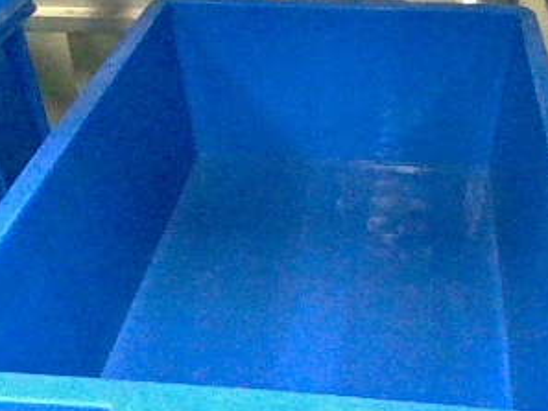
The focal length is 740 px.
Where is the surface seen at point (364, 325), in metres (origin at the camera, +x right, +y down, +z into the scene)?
(0.073, 0.097, 0.585)

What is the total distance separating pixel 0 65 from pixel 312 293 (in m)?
0.348

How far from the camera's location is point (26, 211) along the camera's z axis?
0.462 m

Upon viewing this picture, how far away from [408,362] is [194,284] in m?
0.199

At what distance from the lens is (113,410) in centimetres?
32.0

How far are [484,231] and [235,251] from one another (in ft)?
0.761

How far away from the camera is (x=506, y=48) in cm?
69.9

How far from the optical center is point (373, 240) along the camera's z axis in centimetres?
67.9

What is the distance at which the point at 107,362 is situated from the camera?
563 mm

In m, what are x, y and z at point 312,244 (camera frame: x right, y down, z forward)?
(0.036, 0.036, 0.679)

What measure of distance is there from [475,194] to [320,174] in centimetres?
16.1

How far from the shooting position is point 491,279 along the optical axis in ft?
2.032

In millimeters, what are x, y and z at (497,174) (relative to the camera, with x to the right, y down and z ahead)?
(210, -30, 684)

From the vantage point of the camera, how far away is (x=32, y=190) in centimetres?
47.0

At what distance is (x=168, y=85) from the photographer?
731mm

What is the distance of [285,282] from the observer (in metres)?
0.636

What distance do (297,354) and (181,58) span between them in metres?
0.342
